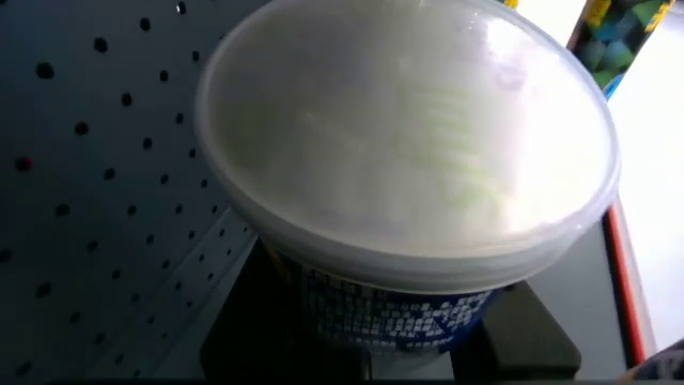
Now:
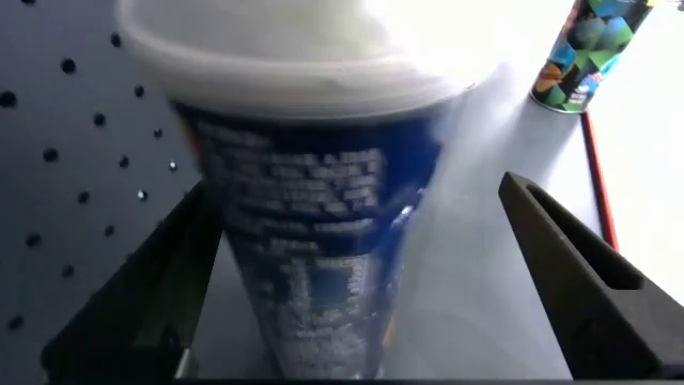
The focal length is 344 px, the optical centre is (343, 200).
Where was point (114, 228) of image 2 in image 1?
[154, 237]
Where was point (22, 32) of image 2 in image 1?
[94, 73]
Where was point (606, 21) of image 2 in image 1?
[606, 44]
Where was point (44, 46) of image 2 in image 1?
[108, 83]
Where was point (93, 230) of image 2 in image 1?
[137, 238]
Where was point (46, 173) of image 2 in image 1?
[103, 189]
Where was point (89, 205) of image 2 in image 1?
[134, 217]
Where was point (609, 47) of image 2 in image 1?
[611, 69]
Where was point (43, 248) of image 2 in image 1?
[97, 253]
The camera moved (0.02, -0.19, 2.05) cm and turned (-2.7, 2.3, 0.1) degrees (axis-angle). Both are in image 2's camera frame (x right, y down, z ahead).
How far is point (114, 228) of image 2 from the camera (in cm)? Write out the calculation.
Same point in image 1: (154, 237)
Lens distortion: small
With the camera's turn undone = (154, 237) rotated by (2.7, -2.3, -0.1) degrees = (136, 222)
Disparity in x = 136 - 114 = 22 px
Pixels from centre = 136 - 343 = -207 px
Depth = (focal length · move right - pixels from centre · move ahead) / disparity = (344 · 0.02 - (-207) · 2.05) / 22 = (6.88 - (-424.35)) / 22 = 431.23 / 22 = 19.6 cm
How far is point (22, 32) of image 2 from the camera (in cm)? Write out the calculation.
Same point in image 1: (94, 73)
Lens distortion: small
With the camera's turn undone = (94, 73) rotated by (2.7, -2.3, -0.1) degrees = (67, 50)
Disparity in x = 67 - 22 = 45 px
Pixels from centre = 67 - 343 = -276 px
Depth = (focal length · move right - pixels from centre · move ahead) / disparity = (344 · 0.02 - (-276) · 2.05) / 45 = (6.88 - (-565.8)) / 45 = 572.68 / 45 = 12.7 cm
